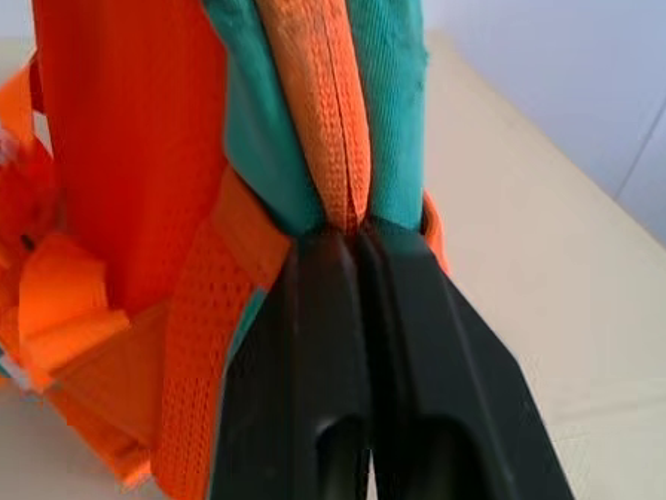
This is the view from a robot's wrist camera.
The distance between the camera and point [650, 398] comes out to 0.284 metres.
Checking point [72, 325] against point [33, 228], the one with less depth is point [72, 325].
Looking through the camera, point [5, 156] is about 0.196 metres away.
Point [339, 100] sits 0.077 metres from the camera.
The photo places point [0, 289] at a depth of 0.182 metres.
